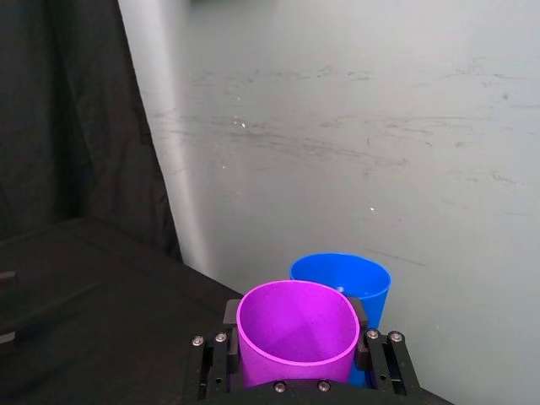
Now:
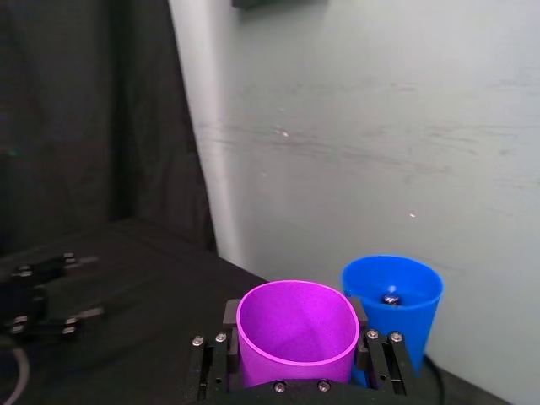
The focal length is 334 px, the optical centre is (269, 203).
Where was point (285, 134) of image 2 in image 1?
[243, 125]
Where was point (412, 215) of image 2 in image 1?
[370, 209]
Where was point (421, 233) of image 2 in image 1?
[381, 227]
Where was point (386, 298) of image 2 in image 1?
hidden
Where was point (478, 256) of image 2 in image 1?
[436, 249]
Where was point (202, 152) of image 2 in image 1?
[159, 144]
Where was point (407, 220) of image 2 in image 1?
[367, 214]
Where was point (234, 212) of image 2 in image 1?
[196, 206]
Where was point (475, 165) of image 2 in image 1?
[432, 158]
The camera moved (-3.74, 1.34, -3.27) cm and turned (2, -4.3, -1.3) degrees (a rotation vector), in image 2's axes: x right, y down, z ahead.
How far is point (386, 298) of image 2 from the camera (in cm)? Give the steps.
Same point in image 1: hidden, so can't triangulate
Estimated depth ≈ 24.4 cm
